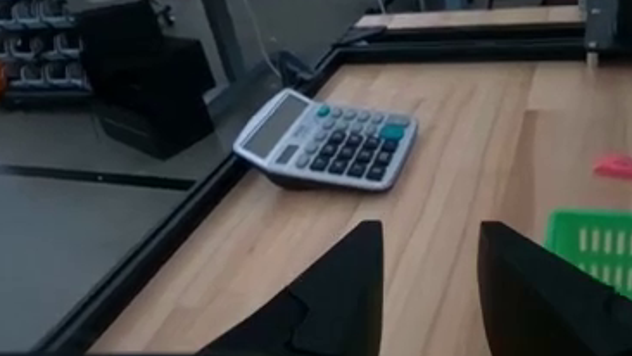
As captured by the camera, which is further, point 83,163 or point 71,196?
point 83,163

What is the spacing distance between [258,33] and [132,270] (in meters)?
2.990

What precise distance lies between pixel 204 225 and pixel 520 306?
42.4 centimetres

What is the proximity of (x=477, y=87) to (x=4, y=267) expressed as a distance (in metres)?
1.979

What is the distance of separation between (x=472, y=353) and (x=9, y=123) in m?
3.397

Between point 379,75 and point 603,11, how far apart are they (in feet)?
0.889

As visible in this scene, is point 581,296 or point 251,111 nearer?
point 581,296

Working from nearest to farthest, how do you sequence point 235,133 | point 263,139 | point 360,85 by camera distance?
point 263,139 < point 360,85 < point 235,133

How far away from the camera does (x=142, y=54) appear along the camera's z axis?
87.90 inches

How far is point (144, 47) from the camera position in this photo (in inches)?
87.53

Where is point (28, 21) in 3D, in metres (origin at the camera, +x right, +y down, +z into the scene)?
(-1.397, -0.771, 2.900)

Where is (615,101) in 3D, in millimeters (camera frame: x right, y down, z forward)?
(286, -73, 500)

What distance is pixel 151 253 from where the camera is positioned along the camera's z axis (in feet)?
1.473

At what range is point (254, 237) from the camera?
1.491 feet

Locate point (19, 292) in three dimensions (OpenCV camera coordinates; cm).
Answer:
(-93.6, 36.4, 192.9)

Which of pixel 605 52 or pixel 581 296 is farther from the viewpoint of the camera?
pixel 605 52

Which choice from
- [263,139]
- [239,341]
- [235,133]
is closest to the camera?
[239,341]

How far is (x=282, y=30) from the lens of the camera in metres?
3.355

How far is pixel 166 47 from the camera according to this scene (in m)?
2.279

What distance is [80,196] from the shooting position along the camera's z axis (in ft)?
7.795

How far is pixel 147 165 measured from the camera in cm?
247.0

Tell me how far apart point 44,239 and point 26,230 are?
136mm

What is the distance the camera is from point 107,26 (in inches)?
84.83
